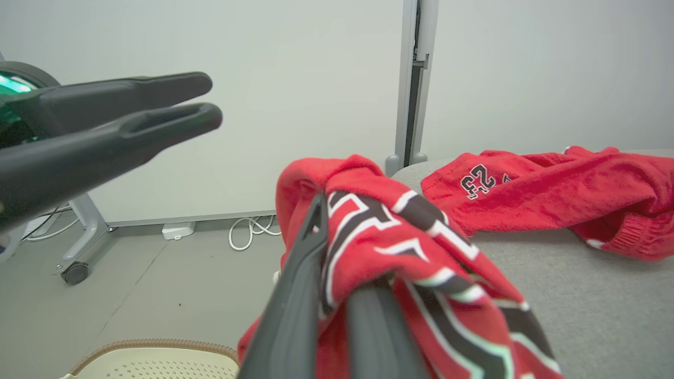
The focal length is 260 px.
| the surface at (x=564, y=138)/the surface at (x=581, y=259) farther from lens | surface at (x=564, y=138) |
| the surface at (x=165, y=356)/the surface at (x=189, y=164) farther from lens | surface at (x=189, y=164) |
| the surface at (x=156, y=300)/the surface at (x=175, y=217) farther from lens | surface at (x=175, y=217) |
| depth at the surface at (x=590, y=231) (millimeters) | 240 |
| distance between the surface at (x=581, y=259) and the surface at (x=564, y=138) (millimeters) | 699 |
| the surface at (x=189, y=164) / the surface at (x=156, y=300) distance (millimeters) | 371 |
